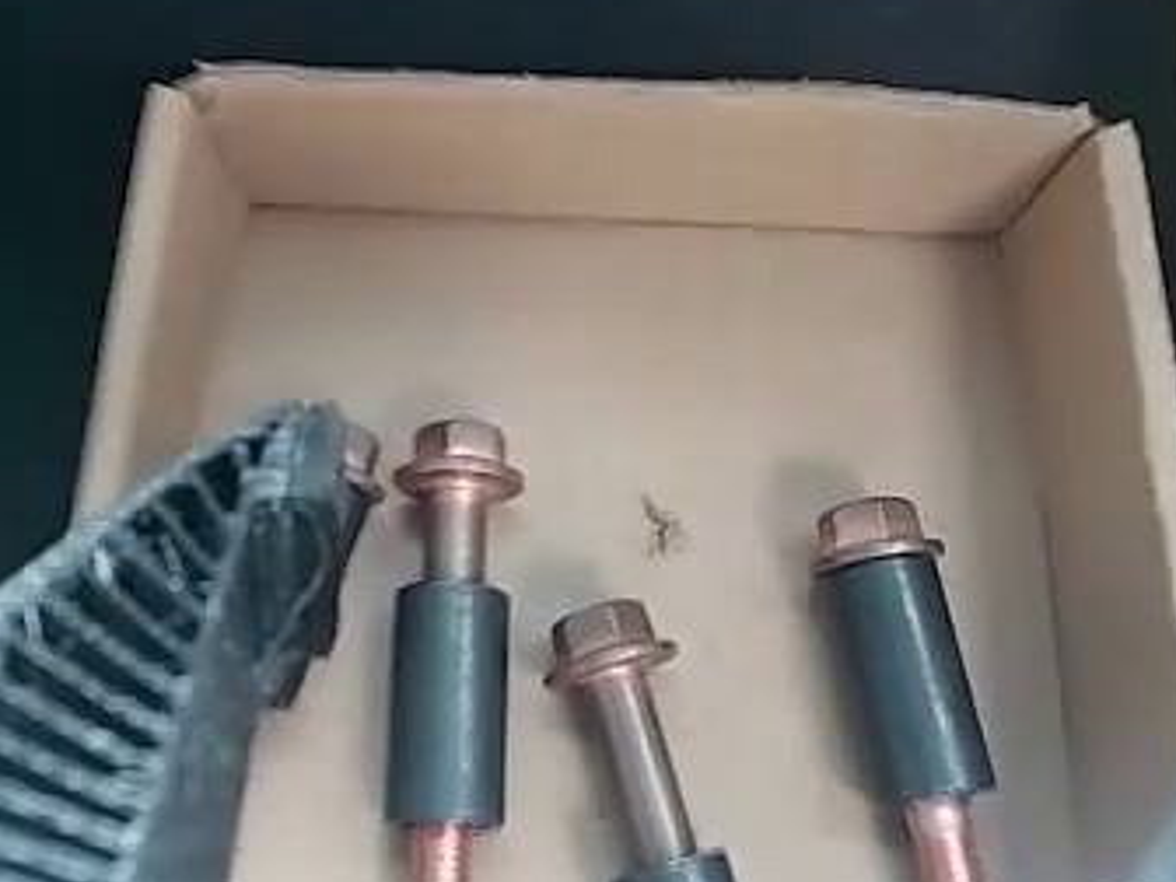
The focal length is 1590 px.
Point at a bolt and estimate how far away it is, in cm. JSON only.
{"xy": [607, 649], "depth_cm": 23.7}
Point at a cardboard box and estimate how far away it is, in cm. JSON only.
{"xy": [740, 302], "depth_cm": 27.4}
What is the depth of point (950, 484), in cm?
25.9
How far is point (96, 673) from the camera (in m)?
0.099
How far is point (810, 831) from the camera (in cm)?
23.7
